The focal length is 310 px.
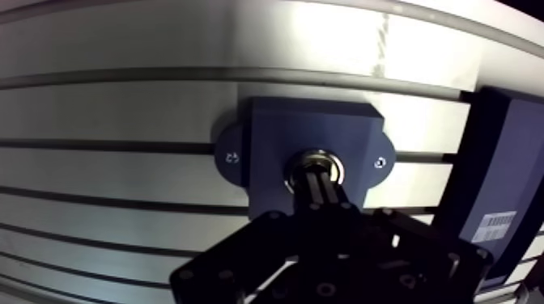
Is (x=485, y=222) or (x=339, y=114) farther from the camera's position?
(x=485, y=222)

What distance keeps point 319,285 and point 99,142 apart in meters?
0.185

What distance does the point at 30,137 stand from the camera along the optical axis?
192mm

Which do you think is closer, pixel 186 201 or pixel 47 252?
pixel 186 201

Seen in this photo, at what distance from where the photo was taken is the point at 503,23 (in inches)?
6.07

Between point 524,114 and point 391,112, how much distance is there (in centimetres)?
12.9

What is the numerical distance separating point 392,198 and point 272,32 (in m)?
0.150

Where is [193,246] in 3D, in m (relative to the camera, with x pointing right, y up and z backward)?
(-0.054, -0.074, -0.242)

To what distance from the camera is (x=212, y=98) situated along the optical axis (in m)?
0.184

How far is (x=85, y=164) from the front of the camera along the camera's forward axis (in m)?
0.205

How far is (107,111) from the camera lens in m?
0.186

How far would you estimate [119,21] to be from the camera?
0.158 metres

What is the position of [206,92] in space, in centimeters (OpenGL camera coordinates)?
(-3.2, 3.8, -18.2)

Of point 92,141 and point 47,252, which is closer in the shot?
point 92,141

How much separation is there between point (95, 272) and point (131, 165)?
14.4cm

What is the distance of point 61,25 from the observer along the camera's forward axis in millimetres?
156

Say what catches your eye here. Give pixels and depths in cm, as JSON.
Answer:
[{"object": "tray", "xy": [502, 162], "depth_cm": 20.2}]

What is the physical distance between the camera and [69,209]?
0.741ft
